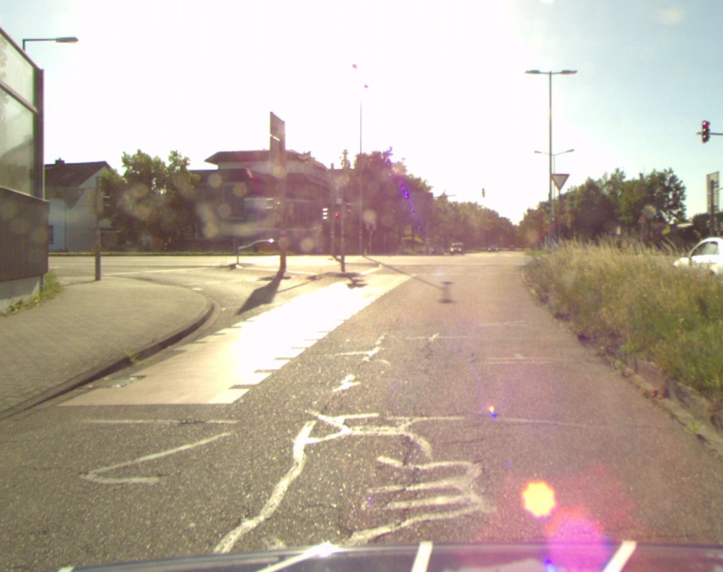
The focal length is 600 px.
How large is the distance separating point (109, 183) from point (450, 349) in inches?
2369

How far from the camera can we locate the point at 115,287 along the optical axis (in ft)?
64.5

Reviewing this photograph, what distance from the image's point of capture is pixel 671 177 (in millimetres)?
70854

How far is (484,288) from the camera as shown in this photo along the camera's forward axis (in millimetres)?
17902

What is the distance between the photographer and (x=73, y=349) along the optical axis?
9.31 m

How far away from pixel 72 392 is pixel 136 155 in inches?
2292

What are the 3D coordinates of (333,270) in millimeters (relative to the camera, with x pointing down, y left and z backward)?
(-695, 989, -25613)

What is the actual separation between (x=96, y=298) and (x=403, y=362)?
34.3ft

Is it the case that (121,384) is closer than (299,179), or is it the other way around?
(121,384)

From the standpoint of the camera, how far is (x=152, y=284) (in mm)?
21232

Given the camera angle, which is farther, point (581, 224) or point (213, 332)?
point (581, 224)

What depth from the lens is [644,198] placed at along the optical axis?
71473 millimetres

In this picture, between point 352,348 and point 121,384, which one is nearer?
point 121,384

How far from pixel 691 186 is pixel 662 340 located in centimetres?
7573

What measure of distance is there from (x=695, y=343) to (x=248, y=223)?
204ft

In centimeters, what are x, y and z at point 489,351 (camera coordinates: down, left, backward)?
(93, -191, -860)

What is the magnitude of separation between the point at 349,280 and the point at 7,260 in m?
11.0

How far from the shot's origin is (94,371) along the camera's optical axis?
801cm

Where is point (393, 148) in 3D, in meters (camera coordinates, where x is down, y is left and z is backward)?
(-16.73, -4.38, -71.66)

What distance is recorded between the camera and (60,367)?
820cm

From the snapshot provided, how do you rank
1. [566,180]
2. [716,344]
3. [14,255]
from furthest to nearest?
[566,180], [14,255], [716,344]

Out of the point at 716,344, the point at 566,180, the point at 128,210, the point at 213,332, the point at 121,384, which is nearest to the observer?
the point at 716,344

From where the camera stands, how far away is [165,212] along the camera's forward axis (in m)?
64.4
